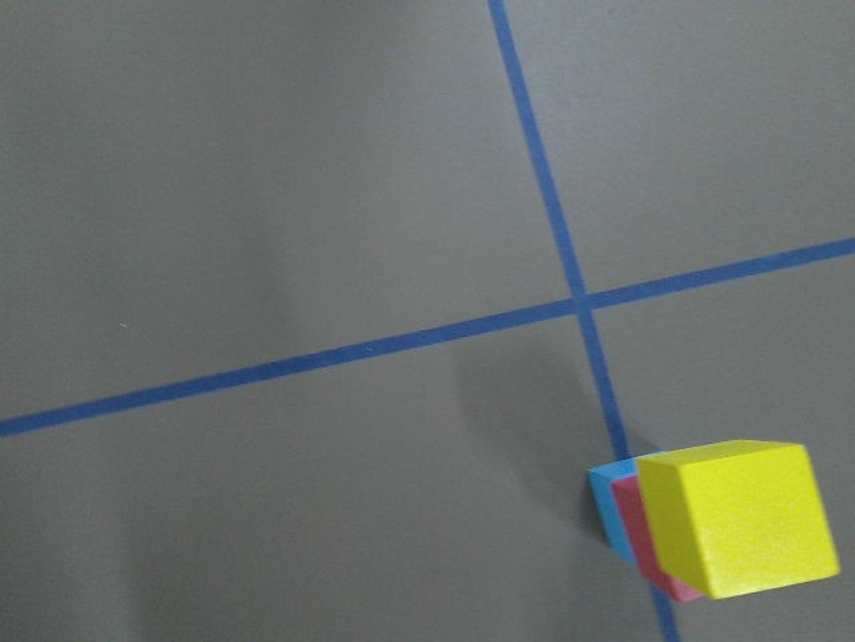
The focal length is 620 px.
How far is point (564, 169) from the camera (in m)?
0.400
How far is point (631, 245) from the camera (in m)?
0.394
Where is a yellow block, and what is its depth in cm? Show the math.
Position in the image: (735, 508)
Endpoints: (652, 533), (820, 499)
Apparent size = √((820 − 652)² + (533 − 499)²) = 171 px
True size ≈ 6.7 cm
Distance from the camera = focal length × true size / apparent size = 620 × 6.7 / 171 = 24.3 cm
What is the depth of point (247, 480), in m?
0.377
